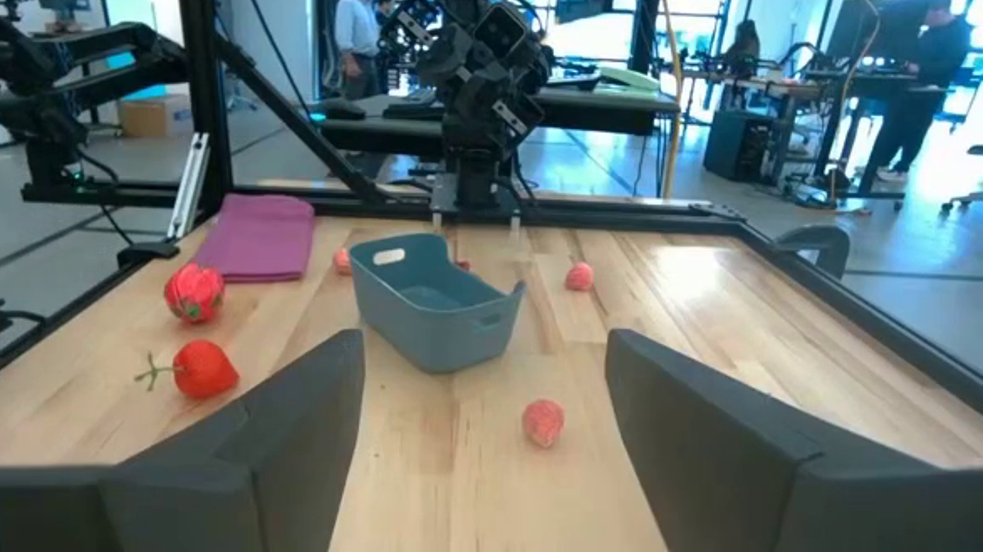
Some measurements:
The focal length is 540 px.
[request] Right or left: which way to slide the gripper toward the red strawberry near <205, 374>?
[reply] left
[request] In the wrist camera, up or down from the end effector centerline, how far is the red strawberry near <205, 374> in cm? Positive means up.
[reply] -15.0
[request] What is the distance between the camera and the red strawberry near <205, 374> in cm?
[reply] 36.7
